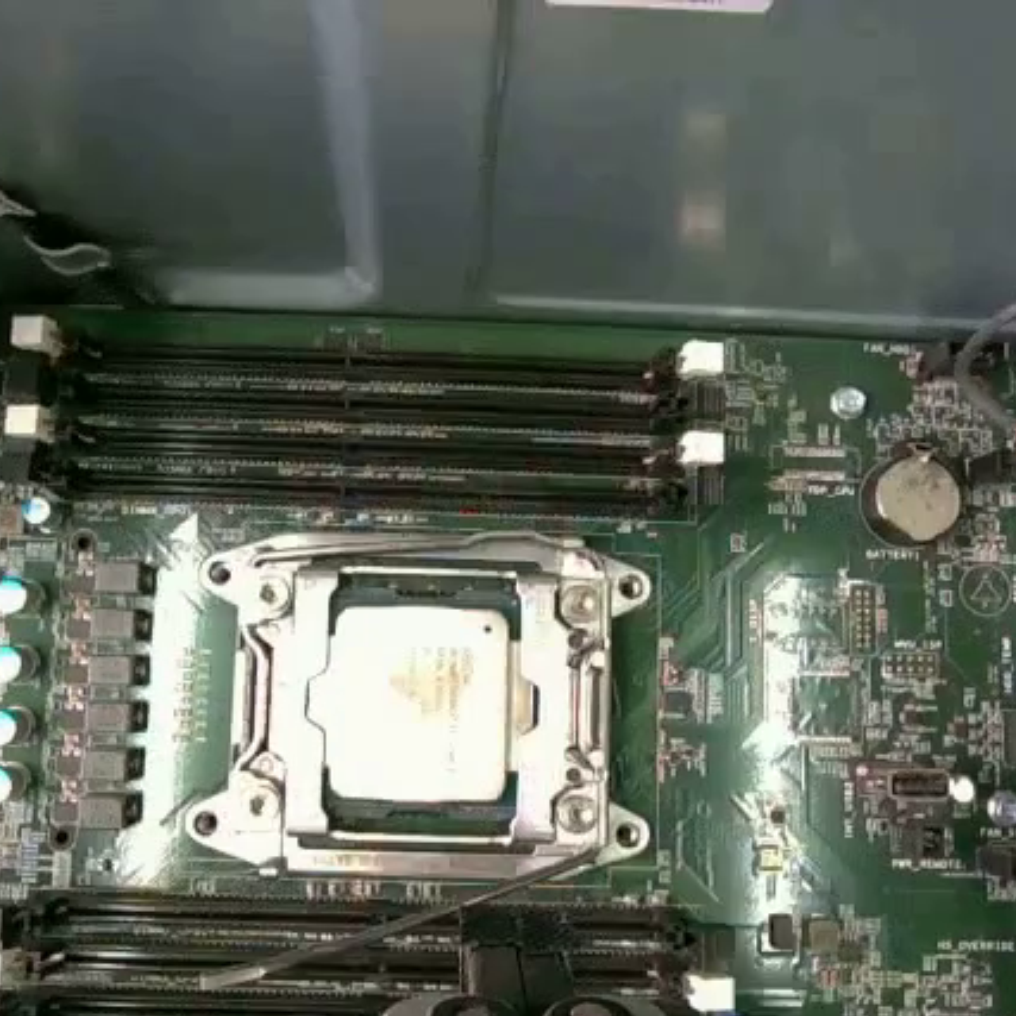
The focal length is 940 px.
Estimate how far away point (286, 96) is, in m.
0.150
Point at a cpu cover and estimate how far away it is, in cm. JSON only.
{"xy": [251, 715], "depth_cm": 20.9}
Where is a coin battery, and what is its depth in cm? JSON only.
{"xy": [919, 498], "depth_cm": 21.7}
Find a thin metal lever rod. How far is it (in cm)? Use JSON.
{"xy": [412, 922], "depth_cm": 20.6}
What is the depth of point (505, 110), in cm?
14.7
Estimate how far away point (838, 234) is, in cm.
18.3
